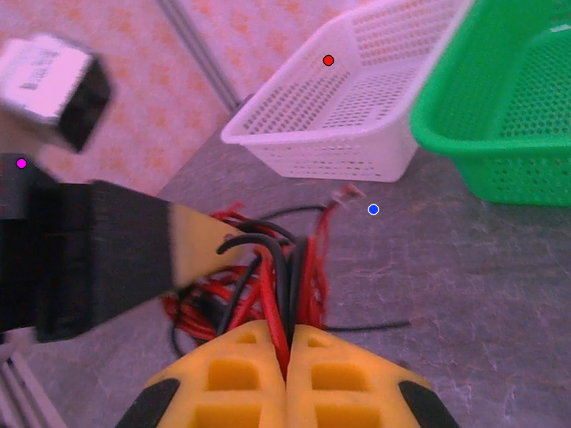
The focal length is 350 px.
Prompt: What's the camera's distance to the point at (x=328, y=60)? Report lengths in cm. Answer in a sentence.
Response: It's roughly 59.9 centimeters from the lens.

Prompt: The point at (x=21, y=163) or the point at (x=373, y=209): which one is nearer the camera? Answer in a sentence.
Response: The closer one is the point at (x=21, y=163).

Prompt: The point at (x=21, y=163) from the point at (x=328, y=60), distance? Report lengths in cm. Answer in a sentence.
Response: The distance is about 56.1 centimeters.

